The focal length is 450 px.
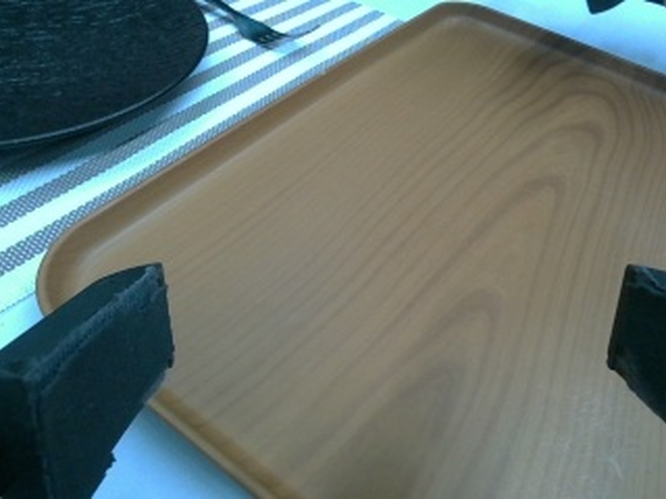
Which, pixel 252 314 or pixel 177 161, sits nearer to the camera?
pixel 252 314

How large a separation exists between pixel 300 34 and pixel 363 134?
12.7 centimetres

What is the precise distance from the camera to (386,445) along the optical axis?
143mm

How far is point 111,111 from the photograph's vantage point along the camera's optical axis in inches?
8.54

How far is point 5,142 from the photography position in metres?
0.19

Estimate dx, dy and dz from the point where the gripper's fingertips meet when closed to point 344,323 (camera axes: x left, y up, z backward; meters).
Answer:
(0.010, -0.021, -0.059)

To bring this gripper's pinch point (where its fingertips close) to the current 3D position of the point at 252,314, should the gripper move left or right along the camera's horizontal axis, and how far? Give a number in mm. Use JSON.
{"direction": "left", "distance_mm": 44}

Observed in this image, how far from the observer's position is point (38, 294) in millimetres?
154

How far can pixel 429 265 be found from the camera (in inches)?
7.61

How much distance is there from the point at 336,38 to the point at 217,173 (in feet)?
0.56

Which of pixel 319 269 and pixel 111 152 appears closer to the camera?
pixel 319 269

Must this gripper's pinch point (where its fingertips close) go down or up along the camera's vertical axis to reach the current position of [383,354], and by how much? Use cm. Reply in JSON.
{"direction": "down", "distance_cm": 3.2}

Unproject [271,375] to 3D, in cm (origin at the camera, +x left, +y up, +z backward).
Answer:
(2.1, -4.3, -15.4)

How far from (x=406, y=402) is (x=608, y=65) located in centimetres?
32.2

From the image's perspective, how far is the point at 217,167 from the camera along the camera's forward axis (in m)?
0.22

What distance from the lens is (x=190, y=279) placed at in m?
0.18

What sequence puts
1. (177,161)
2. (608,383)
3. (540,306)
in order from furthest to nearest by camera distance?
(177,161), (540,306), (608,383)

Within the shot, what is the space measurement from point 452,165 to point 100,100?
18.4 cm

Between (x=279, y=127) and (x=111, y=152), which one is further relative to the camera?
(x=279, y=127)

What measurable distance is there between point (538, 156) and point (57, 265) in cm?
24.2

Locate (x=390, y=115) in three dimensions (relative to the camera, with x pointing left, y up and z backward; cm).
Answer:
(-3.4, 7.9, -26.4)

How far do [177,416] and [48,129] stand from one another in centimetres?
14.6

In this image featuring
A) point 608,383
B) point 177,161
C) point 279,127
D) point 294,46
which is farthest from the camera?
point 294,46

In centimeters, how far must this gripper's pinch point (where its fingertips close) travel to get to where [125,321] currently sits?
6.3

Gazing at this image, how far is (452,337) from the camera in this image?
17.1 cm

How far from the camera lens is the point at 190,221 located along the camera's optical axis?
0.20 m

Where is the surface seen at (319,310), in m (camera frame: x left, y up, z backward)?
(0.005, -0.023, -0.173)
